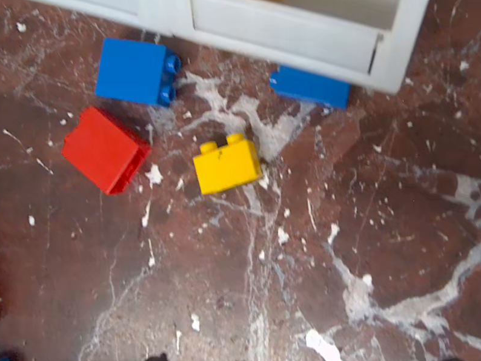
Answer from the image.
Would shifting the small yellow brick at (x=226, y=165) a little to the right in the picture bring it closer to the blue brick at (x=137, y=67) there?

No

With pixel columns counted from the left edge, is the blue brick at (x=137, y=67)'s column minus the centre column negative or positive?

Negative

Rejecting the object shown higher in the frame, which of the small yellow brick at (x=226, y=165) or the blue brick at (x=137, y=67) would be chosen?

The small yellow brick

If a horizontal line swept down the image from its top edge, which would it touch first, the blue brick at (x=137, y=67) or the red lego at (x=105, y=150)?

The blue brick

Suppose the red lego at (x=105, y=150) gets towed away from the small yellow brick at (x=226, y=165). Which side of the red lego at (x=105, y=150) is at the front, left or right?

Left

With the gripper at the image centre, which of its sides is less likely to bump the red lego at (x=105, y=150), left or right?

Right

